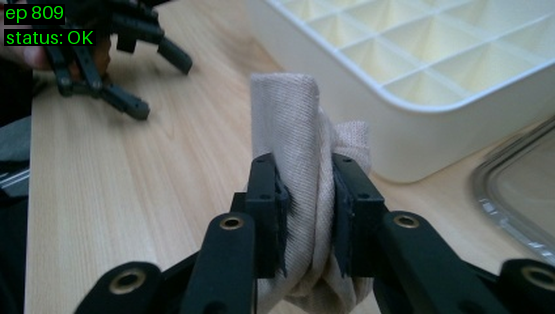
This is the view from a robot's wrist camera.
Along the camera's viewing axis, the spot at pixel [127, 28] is 0.284 m out.
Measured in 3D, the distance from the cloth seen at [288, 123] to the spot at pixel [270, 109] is 0.008 m.
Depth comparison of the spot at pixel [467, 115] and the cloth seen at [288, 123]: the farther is the spot at pixel [467, 115].
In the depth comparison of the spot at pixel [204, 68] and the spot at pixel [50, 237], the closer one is the spot at pixel [50, 237].
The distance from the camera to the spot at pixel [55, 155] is 0.267 m.
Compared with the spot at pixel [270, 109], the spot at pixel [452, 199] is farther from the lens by 0.100 m.
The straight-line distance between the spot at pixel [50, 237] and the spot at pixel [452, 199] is 0.288 m.
